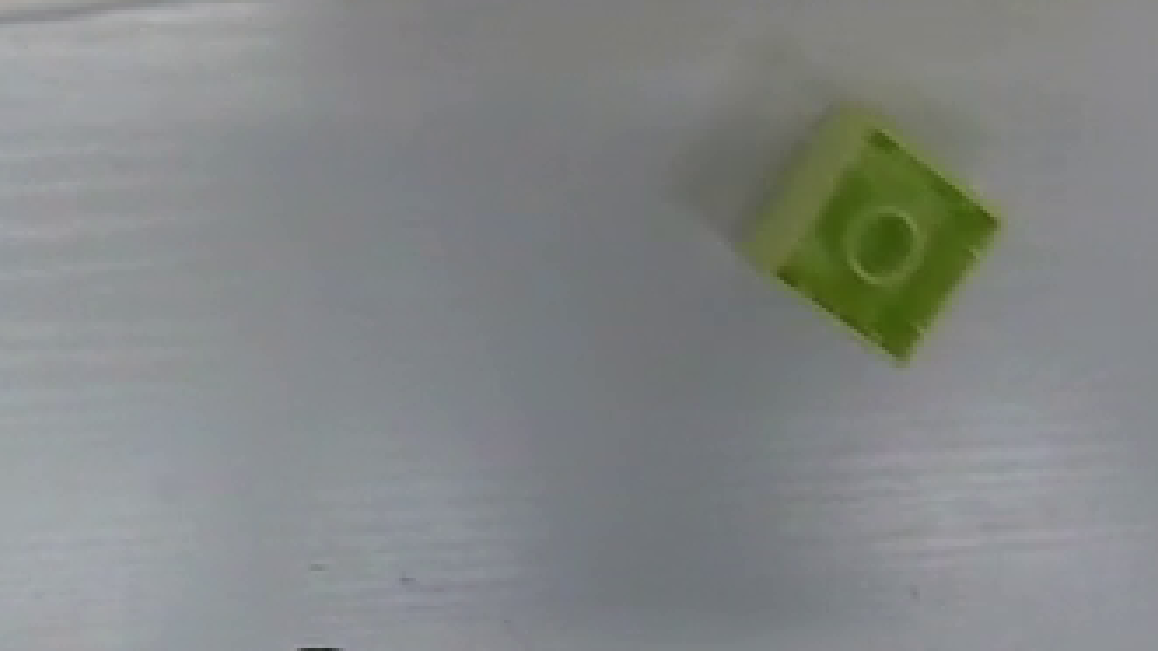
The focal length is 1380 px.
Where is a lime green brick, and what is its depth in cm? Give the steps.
Position in the image: (865, 232)
Edges: (791, 174), (954, 290)
Size in pixels = √((954 − 791)² + (290 − 174)²) = 200 px
Actual size ≈ 3.4 cm
Distance from the camera = focal length × actual size ÷ size in pixels = 1380 × 3.4 ÷ 200 = 23.5 cm
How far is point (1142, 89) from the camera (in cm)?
25.3
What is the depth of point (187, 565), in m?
0.250
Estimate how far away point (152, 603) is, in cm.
25.1
